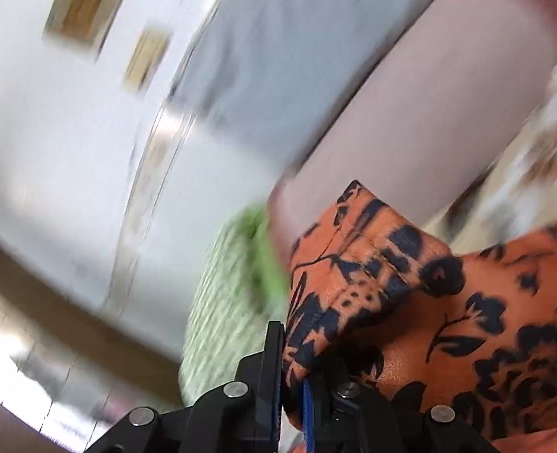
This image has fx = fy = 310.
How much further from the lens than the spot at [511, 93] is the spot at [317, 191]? 9.1 inches.
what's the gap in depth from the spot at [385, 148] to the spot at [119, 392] 20.7 inches.
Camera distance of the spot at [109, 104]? 30.1 inches.
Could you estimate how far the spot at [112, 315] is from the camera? 47.9 inches.
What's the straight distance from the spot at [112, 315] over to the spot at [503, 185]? 57.7 inches.
